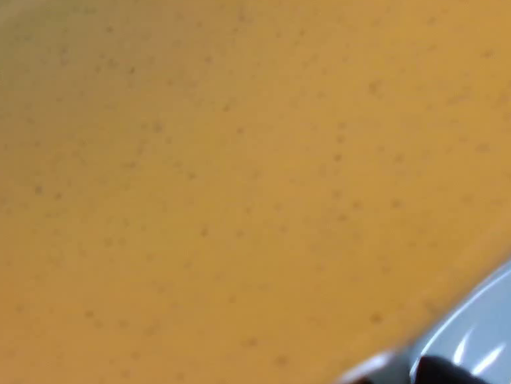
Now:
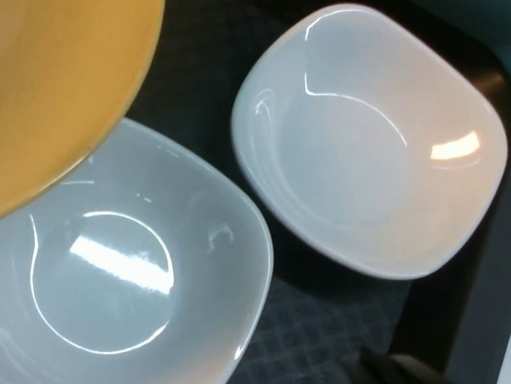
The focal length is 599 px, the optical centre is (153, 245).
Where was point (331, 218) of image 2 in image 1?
out of view
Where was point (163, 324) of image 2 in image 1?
out of view
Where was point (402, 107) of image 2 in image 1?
out of view
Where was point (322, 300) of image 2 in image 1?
out of view
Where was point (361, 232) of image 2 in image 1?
out of view
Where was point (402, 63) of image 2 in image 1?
out of view
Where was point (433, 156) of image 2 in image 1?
out of view
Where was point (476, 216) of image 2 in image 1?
out of view
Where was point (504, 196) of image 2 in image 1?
out of view
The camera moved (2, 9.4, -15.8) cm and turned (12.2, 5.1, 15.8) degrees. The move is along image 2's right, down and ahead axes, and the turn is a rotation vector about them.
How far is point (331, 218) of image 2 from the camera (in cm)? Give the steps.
Same point in image 1: out of view, so can't triangulate
Depth by eye ≈ 29.3 cm
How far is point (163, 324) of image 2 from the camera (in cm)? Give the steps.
Same point in image 1: out of view, so can't triangulate
Depth by eye ≈ 26.4 cm
